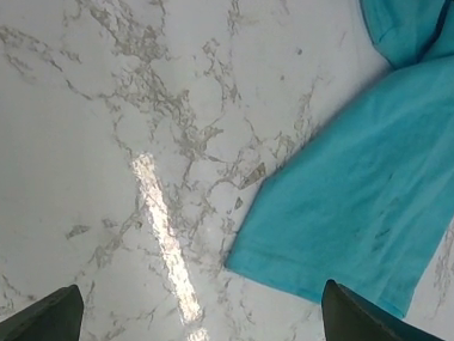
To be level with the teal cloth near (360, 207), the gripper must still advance 0.176 metres.
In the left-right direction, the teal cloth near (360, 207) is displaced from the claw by 0.127 metres to the right.
